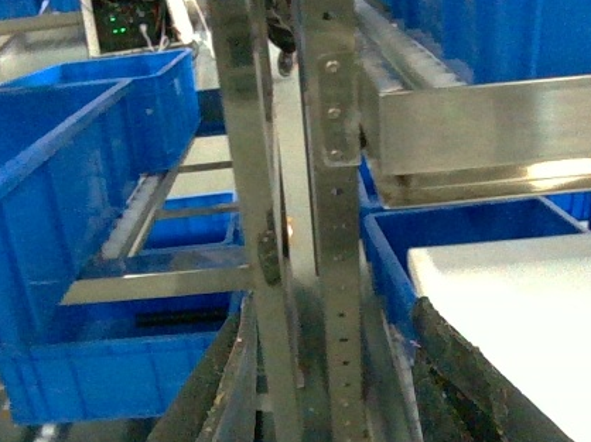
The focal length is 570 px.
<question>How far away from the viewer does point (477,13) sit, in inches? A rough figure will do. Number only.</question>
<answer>18</answer>
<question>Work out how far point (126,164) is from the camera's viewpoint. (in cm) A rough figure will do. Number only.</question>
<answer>87</answer>
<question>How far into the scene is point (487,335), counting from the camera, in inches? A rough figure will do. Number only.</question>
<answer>19</answer>
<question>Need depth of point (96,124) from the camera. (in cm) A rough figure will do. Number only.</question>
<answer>74</answer>
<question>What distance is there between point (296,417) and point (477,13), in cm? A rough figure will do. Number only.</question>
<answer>60</answer>
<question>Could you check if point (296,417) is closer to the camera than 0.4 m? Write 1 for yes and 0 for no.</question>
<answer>0</answer>
